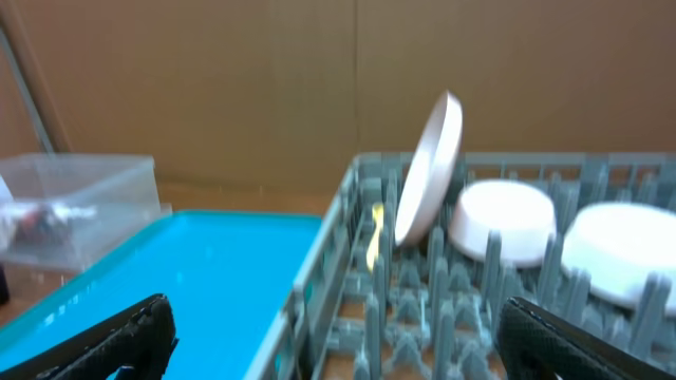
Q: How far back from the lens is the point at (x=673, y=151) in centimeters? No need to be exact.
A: 50 cm
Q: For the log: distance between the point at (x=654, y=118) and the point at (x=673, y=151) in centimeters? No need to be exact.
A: 6 cm
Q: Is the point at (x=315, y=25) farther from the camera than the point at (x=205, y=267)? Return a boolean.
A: true
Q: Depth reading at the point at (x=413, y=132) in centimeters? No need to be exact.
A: 59 cm
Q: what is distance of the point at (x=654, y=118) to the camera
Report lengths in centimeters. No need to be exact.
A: 49 cm
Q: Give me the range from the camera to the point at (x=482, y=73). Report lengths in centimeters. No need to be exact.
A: 52 cm
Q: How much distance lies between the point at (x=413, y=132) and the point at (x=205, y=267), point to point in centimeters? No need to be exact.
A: 39 cm
